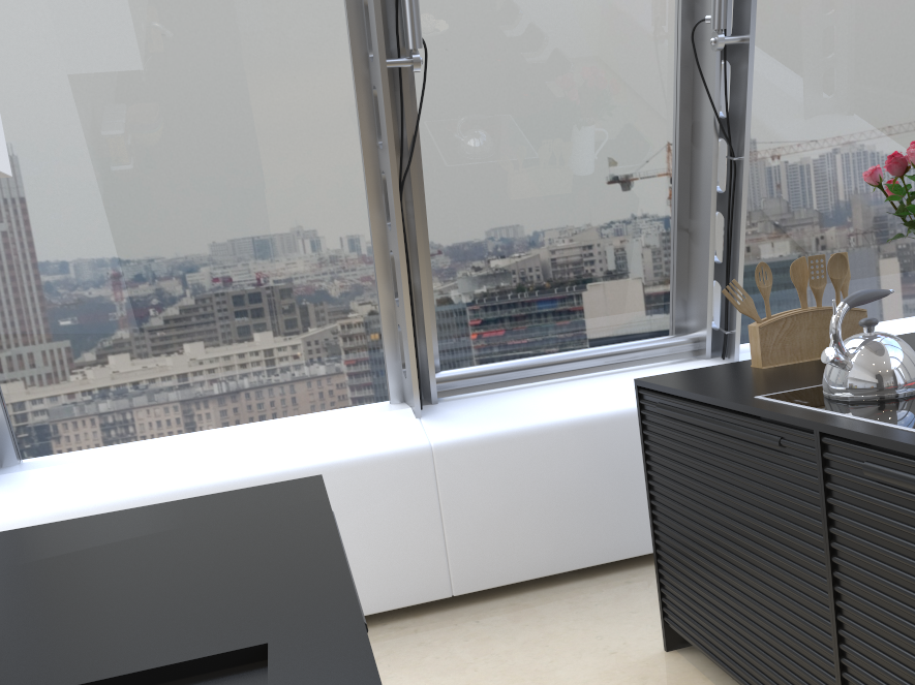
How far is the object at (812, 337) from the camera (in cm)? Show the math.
Edge pixels: (748, 334), (868, 315)
True size ≈ 35.5 cm
Size in the image = sqrt((868 - 748)^2 + (334 - 315)^2) = 121 px
Focal length ≈ 920 px
Distance from the camera = focal length * true size / size in the image = 920 * 35.5 / 121 = 269.9 cm
